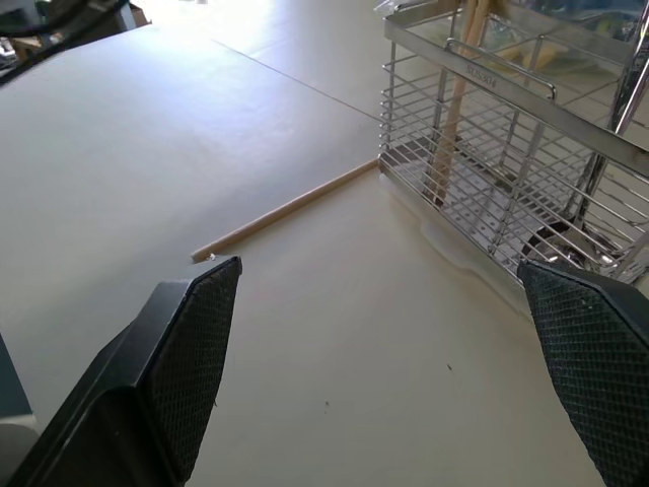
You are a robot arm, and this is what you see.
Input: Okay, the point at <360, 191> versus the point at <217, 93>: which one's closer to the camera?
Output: It looks like the point at <360, 191> is nearer.
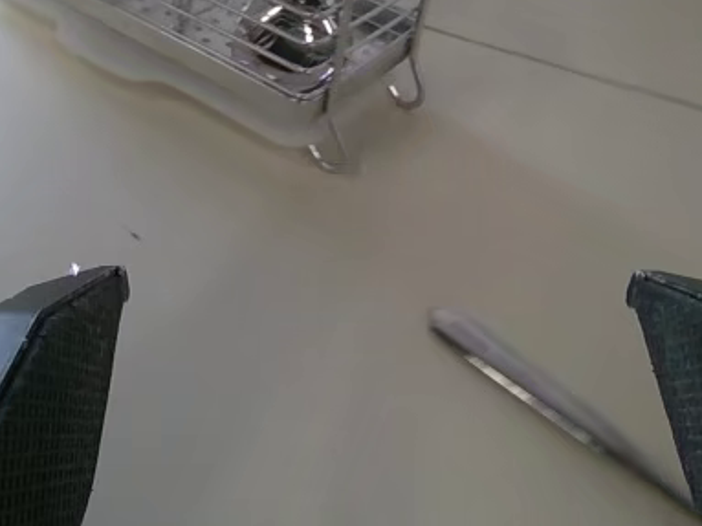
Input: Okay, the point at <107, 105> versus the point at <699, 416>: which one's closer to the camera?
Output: It looks like the point at <699, 416> is nearer.
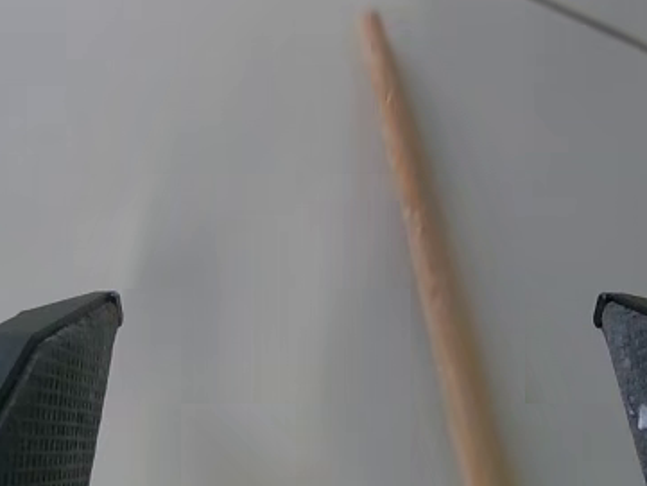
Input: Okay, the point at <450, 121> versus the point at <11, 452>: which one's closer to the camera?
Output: It looks like the point at <11, 452> is nearer.
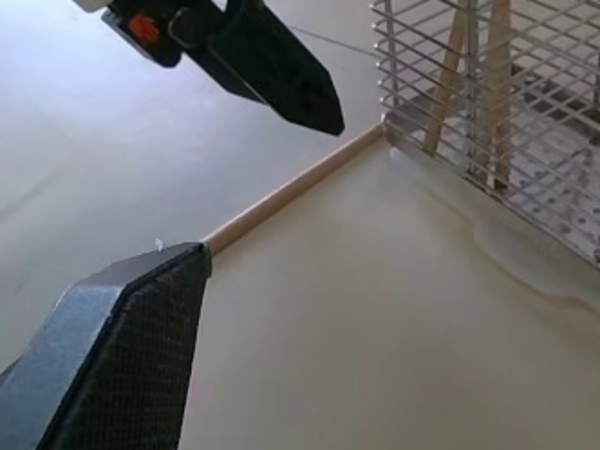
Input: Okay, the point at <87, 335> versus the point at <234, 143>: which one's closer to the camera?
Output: It looks like the point at <87, 335> is nearer.
